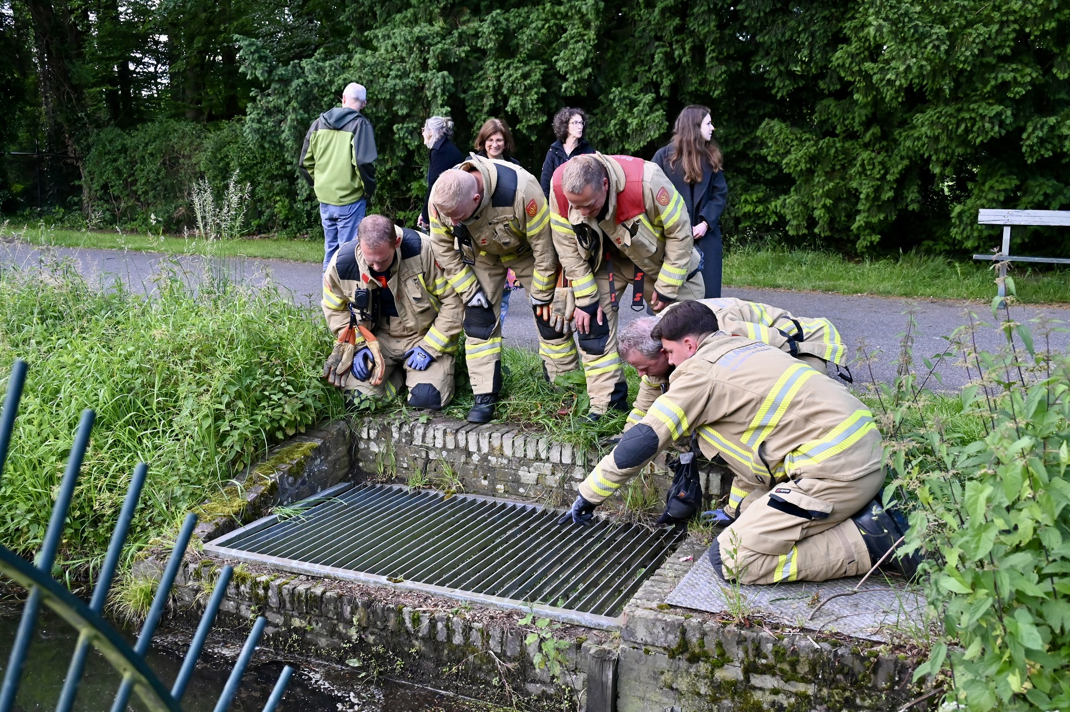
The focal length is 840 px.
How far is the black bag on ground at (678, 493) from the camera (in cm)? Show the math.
Edges: (691, 451), (674, 523)
Actual size ≈ 36.6 cm
Size in pixels = sqrt((691 - 674)^2 + (523 - 451)^2) = 74 px
Distance = focal length * actual size / size in pixels = 840 * 36.6 / 74 = 415.5 cm
